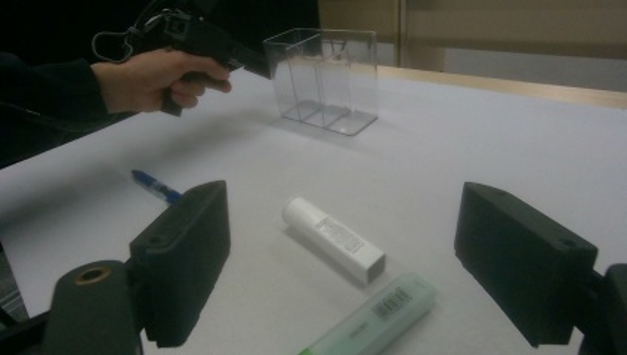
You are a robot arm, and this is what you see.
Input: Looking at the picture, what's the actual width of the white tube? Tell me briefly.
Output: Somewhere near 2.3 centimeters.
Input: In terms of distance to the camera, which is greater: the white tube or the green highlighter? Answer in a sentence.
Output: The more distant is the white tube.
Input: Using depth, how far is the white tube at (336, 238) from the green highlighter at (370, 317)? Tell me briefly.
Output: Around 5.9 centimeters.
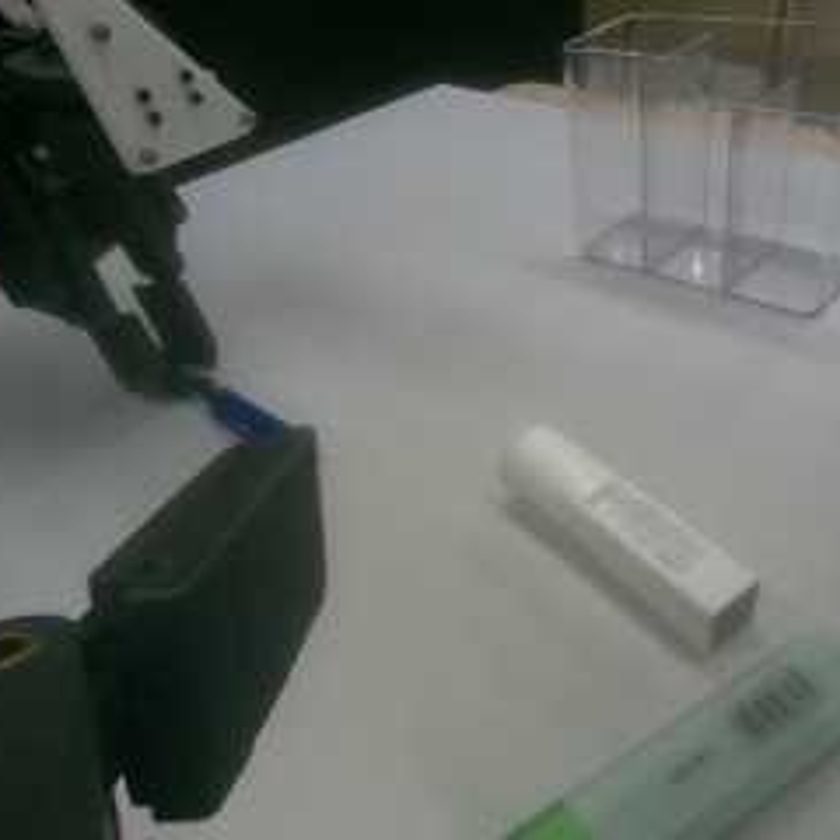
Input: In terms of distance to the camera, which is greater: the white tube or the green highlighter? Answer in a sentence.
Output: The more distant is the white tube.
Input: Using depth, how far is the white tube at (628, 533) from the green highlighter at (708, 743)? Tell me briefly.
Output: Around 6.2 centimeters.
